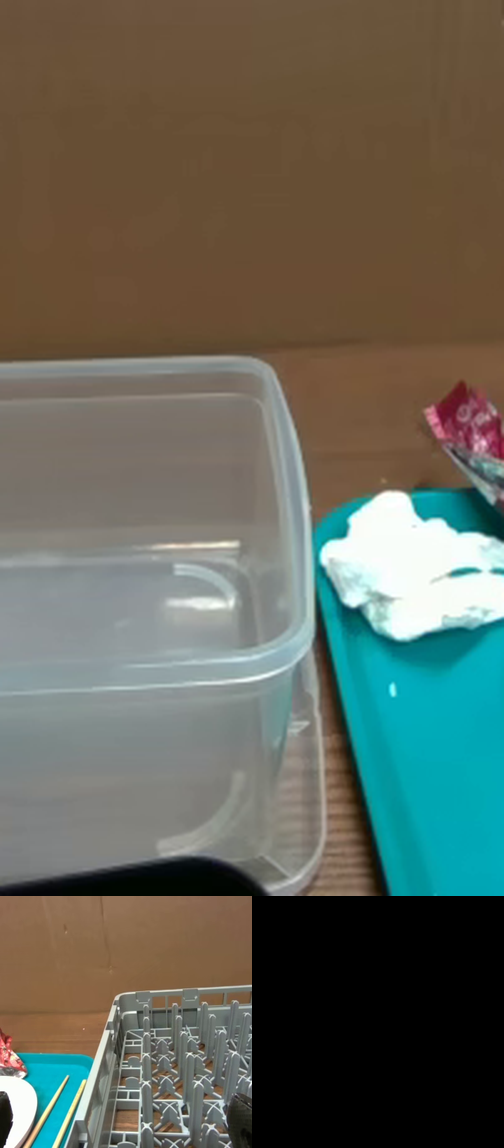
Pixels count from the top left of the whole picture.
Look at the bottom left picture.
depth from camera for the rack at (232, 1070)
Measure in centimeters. 27.6 centimeters
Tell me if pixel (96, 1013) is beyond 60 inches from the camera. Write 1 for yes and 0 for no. 0
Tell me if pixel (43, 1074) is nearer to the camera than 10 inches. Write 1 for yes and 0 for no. 0
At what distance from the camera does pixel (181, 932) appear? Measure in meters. 0.535 meters
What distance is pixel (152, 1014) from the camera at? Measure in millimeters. 485 millimeters
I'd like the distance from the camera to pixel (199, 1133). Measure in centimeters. 25.7 centimeters
